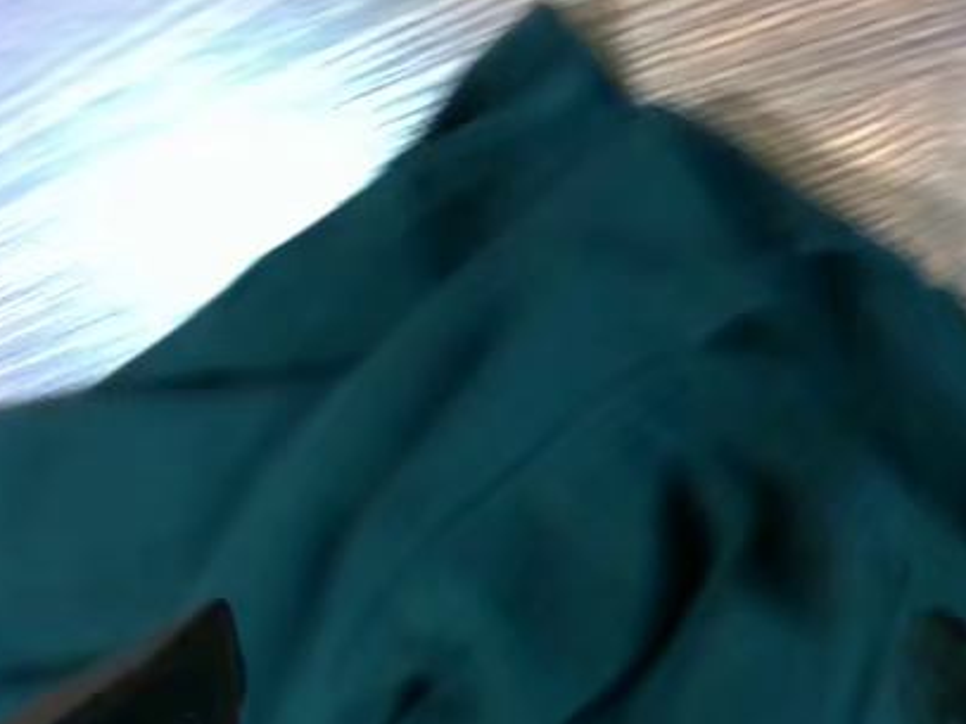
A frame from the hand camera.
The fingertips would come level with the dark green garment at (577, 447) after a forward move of 2.6 in.
